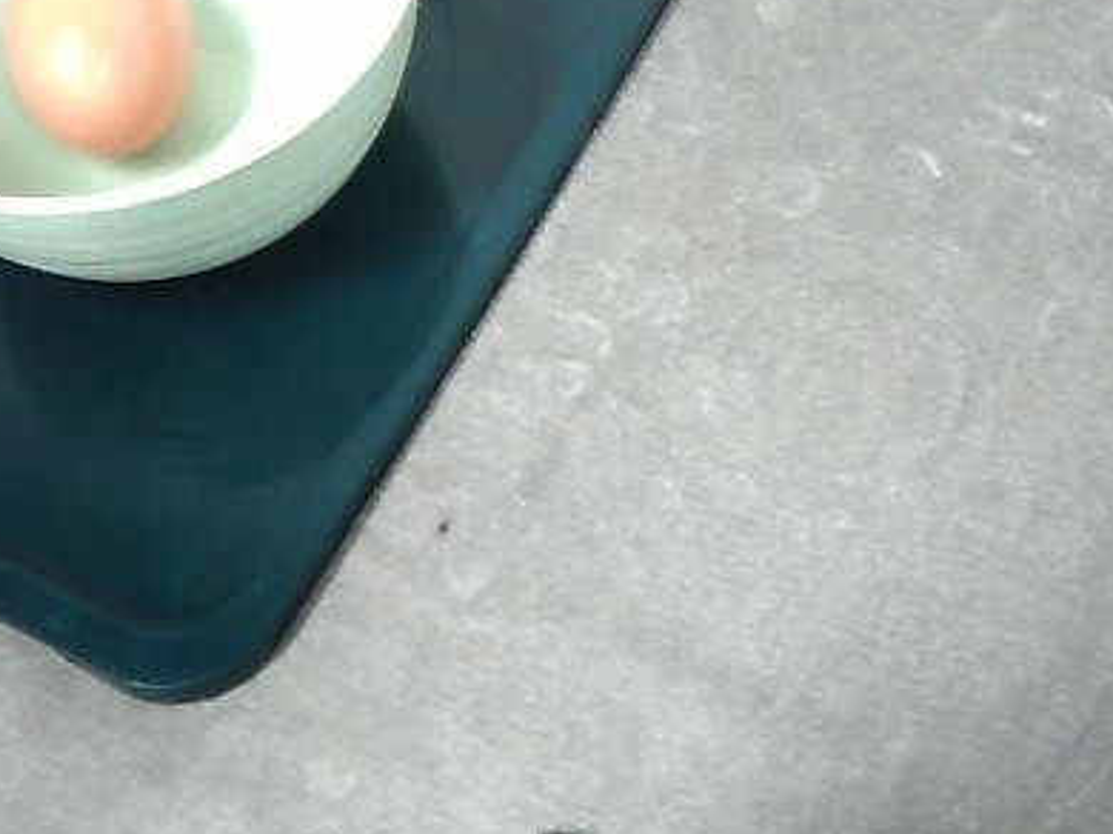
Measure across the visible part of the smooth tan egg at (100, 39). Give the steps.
Actual size ≈ 4.1 cm
Edges: (7, 39), (192, 39)
Apparent size = 192 - 7 = 185 px
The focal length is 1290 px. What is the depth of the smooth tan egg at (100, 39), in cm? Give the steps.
Distance = focal length * actual size / apparent size = 1290 * 4.1 / 185 = 28.6 cm
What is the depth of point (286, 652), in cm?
27.1
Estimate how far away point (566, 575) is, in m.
0.272
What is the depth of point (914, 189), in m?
0.301
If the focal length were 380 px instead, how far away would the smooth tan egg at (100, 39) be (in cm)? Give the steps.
Distance = focal length * actual size / apparent size = 380 * 4.1 / 185 = 8.4 cm
